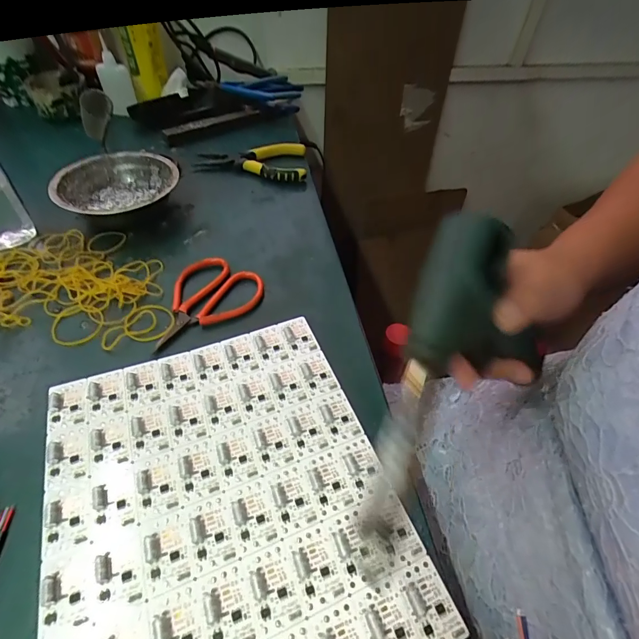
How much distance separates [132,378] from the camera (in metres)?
0.292

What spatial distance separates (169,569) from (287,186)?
1.352 feet

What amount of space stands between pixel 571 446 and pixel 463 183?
0.747 m

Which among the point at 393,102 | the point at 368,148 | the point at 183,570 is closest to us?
the point at 183,570

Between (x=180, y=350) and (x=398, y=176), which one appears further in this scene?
(x=398, y=176)

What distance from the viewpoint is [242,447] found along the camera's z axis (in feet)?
0.865

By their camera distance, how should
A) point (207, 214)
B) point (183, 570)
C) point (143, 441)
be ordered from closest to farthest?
point (183, 570) → point (143, 441) → point (207, 214)

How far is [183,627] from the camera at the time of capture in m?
0.197

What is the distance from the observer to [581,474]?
188 mm

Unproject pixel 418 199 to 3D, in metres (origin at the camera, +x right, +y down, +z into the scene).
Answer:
(0.215, -0.260, 0.826)

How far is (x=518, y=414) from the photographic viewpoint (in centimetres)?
27.1

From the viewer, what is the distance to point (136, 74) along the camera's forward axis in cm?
58.7

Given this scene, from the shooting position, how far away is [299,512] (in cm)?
23.7

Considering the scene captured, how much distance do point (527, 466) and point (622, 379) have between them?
0.092 meters

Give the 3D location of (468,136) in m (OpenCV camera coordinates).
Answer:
(0.286, -0.353, 0.731)

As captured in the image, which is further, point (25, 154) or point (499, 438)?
point (25, 154)

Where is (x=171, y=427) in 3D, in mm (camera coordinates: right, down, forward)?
(-105, 77, 270)

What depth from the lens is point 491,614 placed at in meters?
0.227

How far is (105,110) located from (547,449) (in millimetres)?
503

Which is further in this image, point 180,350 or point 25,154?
point 25,154

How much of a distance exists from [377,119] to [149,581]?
2.346ft

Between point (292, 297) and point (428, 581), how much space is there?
242mm

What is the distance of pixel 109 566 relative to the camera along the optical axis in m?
0.211
